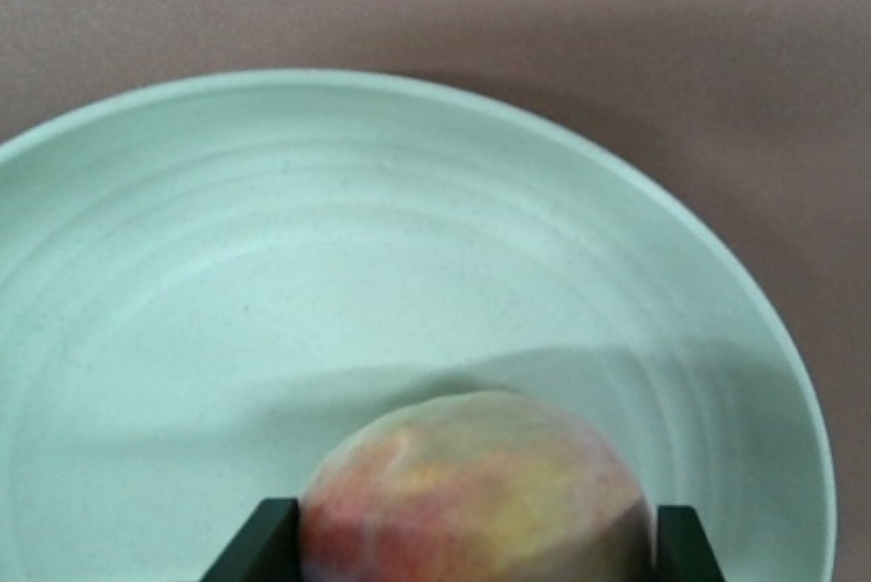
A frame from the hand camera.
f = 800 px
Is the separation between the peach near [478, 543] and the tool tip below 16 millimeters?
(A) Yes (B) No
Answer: (B) No
